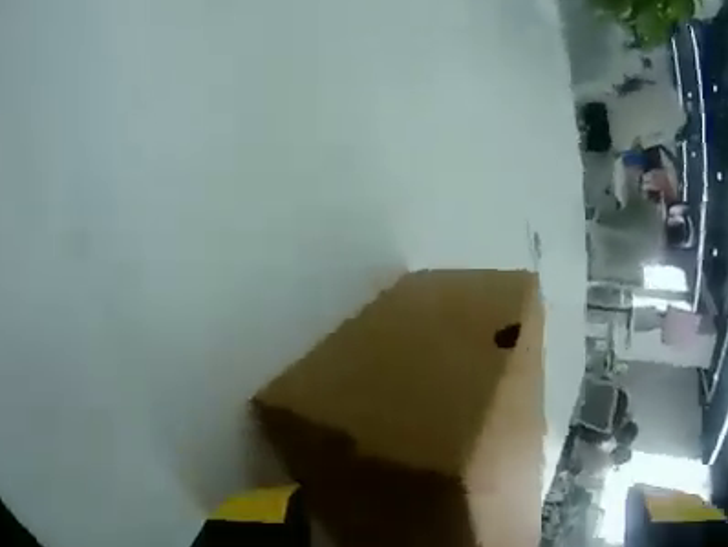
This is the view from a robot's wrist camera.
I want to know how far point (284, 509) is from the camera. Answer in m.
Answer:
0.084m.
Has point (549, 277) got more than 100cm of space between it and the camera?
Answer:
No.
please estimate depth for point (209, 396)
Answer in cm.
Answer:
15.1cm.
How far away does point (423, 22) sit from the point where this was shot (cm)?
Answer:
27.3cm.
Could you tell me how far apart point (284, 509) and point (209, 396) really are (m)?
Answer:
0.082m.
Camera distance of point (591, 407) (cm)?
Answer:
248.2cm.
